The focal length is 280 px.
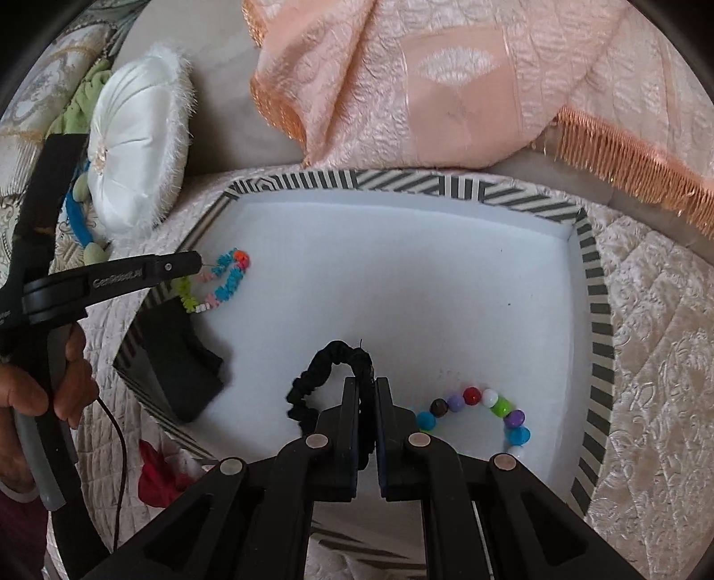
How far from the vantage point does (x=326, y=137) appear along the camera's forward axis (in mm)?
258

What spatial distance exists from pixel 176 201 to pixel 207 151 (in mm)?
114

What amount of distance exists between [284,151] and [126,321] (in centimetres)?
32.9

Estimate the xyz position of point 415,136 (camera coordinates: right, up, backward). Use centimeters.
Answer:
(5.1, 16.5, -21.0)

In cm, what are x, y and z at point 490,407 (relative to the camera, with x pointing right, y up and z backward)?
(6.8, -4.7, -12.6)

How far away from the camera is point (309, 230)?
0.228 metres

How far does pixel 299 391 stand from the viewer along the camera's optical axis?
144 mm

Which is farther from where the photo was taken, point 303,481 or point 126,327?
point 126,327

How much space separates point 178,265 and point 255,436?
132mm

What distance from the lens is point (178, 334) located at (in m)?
0.173

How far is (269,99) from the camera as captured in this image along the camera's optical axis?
227 mm

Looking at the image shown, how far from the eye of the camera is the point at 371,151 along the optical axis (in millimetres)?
241

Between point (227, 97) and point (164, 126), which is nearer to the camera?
point (164, 126)

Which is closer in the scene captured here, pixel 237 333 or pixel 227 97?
pixel 237 333

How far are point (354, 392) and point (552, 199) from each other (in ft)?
0.596

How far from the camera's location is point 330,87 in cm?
20.0

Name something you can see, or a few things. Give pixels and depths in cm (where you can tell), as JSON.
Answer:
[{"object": "black pouch", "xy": [178, 357], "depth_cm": 16.3}, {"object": "black scrunchie bracelet", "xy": [325, 370]}, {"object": "round multicoloured bead bracelet", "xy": [486, 408]}, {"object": "red bow", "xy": [156, 473], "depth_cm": 12.5}]

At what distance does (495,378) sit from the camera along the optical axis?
0.135 metres
